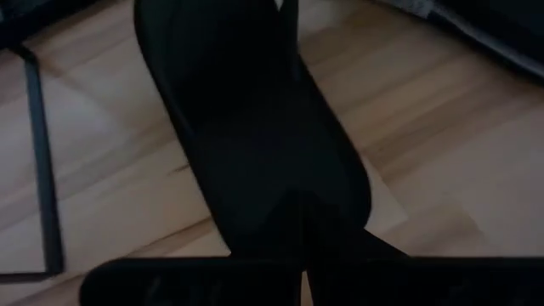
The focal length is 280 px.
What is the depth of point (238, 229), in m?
0.16
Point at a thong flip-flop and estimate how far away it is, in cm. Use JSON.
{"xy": [270, 151], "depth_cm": 16.8}
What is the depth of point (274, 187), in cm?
16.1
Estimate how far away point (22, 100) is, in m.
0.23
